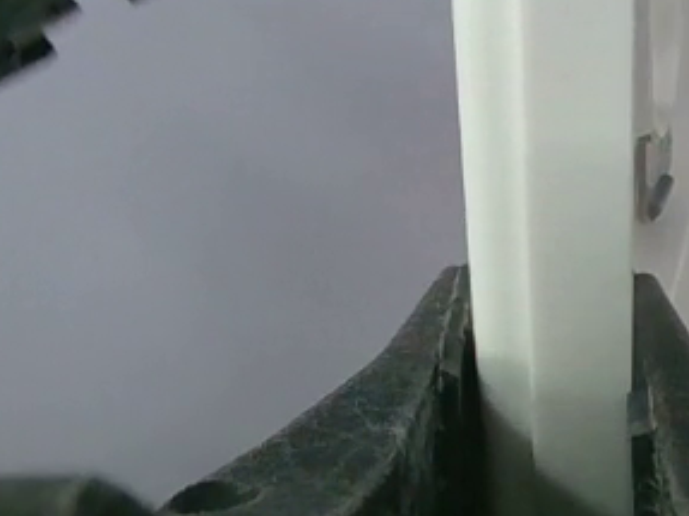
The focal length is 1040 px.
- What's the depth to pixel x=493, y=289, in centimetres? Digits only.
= 10.1
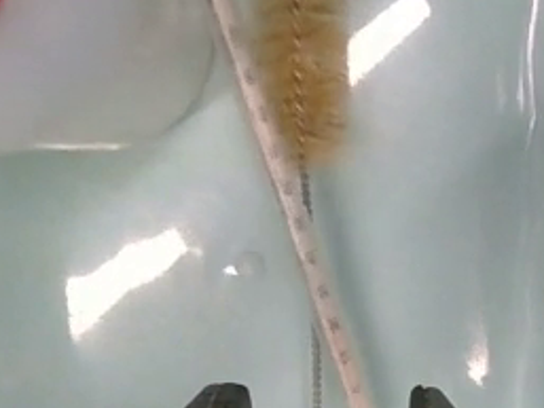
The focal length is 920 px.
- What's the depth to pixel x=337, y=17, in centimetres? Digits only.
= 24.0
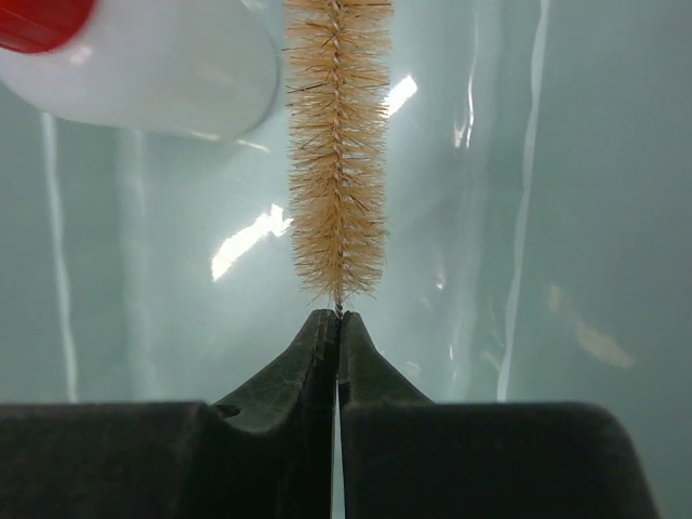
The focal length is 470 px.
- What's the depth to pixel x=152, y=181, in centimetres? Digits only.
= 21.8
